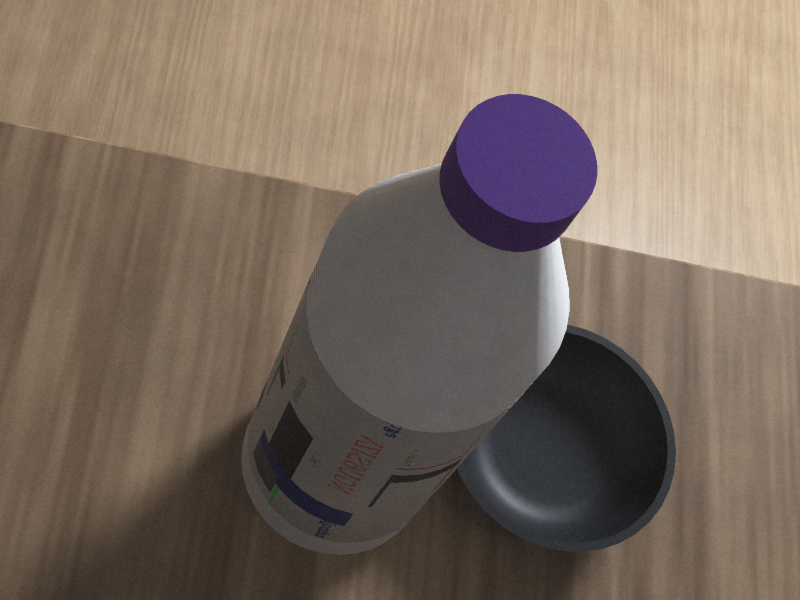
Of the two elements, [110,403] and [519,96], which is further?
[110,403]

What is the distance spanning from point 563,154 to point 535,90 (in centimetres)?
122.6

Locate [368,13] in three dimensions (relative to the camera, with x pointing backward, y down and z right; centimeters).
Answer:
(-147.4, -30.7, -3.4)

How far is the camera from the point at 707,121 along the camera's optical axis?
1.52 meters

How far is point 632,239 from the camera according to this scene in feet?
4.70

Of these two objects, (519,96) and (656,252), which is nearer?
(519,96)

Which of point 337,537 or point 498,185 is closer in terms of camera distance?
point 498,185

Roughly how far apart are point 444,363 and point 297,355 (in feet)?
0.18

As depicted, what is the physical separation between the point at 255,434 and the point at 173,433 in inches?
1.55

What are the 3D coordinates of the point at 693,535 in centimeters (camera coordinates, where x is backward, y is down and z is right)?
(-47.2, 8.1, 10.1)

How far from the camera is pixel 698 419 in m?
0.49

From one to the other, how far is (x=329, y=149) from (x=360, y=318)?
1.09 meters

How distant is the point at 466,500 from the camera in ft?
1.50

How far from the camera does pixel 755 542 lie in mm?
477

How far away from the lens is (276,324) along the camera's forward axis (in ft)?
1.53

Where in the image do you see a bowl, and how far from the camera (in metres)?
(578,451), 0.471 metres

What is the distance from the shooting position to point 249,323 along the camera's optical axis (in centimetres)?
46.6

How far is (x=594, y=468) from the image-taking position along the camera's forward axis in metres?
0.47
